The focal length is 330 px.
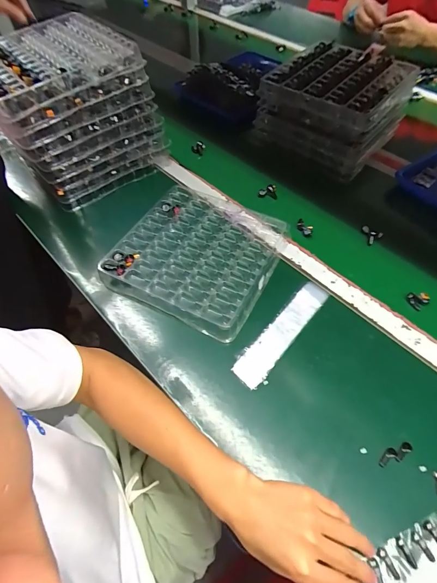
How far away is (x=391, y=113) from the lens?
2.276 feet

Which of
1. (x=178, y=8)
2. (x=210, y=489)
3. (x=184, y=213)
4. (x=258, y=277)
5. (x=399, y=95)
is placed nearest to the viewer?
(x=210, y=489)

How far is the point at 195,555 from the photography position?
50.3 centimetres

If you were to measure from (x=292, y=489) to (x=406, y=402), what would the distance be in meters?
0.204

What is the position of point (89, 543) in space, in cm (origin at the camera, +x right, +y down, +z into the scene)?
(-13.6, 26.6, 34.7)

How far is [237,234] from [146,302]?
205 millimetres

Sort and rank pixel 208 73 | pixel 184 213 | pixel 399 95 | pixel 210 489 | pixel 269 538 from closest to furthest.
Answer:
1. pixel 269 538
2. pixel 210 489
3. pixel 184 213
4. pixel 399 95
5. pixel 208 73

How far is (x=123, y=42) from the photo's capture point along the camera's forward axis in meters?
0.560

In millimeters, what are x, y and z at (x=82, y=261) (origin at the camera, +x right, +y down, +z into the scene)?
(-297, -65, 721)

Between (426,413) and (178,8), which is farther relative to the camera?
(178,8)

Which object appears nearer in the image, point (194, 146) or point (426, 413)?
point (426, 413)

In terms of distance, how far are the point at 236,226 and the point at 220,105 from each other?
0.467 meters

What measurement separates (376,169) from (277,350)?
556 millimetres

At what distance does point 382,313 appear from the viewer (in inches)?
20.59

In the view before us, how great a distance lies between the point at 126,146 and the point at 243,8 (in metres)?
1.127

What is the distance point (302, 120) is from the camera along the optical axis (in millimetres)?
691

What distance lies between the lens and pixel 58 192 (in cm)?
62.9

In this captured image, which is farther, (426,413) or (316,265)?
(316,265)

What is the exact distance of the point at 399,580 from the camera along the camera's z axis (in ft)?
1.098

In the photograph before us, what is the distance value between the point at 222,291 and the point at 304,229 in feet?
0.710

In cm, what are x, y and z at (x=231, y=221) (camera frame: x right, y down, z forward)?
(2.4, -13.3, 62.5)

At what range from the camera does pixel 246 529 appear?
1.071 feet

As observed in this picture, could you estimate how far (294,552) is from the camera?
0.300 meters
